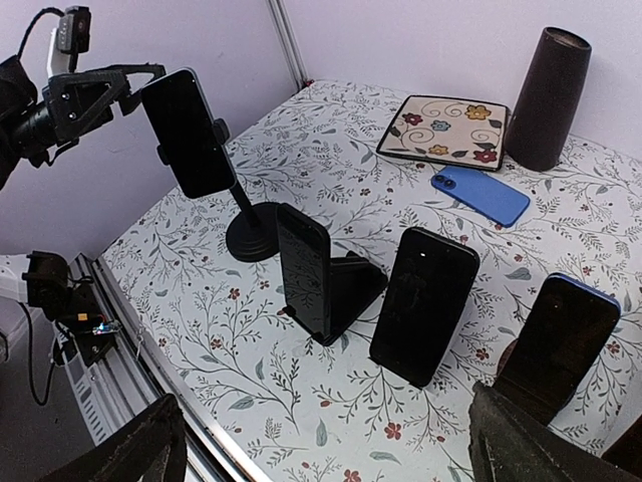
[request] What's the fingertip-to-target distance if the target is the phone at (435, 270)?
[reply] 198 millimetres
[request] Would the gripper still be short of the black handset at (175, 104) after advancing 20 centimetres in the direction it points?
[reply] yes
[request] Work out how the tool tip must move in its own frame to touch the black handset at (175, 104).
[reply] left 155 millimetres; up 79 millimetres; forward 286 millimetres
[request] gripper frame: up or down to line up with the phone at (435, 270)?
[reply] down
